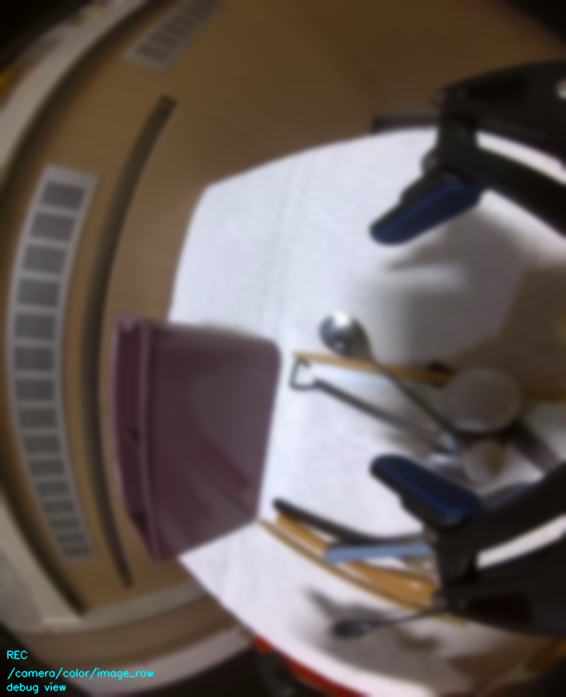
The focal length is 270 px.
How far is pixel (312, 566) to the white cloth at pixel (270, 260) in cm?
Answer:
about 26.7 cm
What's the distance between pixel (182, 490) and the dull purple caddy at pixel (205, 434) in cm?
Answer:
about 4.4 cm
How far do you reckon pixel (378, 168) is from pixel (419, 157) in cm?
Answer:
about 3.3 cm
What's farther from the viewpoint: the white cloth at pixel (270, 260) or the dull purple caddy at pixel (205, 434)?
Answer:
the white cloth
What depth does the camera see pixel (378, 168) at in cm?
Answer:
about 15.6 cm
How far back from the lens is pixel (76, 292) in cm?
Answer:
about 22.9 cm
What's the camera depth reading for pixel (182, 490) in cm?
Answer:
about 14.9 cm
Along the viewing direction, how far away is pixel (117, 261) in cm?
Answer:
about 26.1 cm
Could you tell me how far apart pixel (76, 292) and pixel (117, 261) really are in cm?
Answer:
about 6.5 cm
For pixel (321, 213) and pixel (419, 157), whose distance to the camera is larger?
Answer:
pixel (321, 213)
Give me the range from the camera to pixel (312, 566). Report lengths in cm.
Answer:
about 17.6 cm
